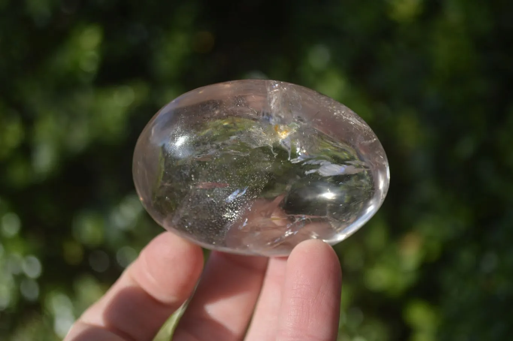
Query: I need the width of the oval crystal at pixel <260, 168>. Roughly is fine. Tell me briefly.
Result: The width of the oval crystal at pixel <260, 168> is 5 centimeters.
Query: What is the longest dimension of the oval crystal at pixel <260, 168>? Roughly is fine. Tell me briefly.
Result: The overall length of the oval crystal at pixel <260, 168> works out to 8 centimeters.
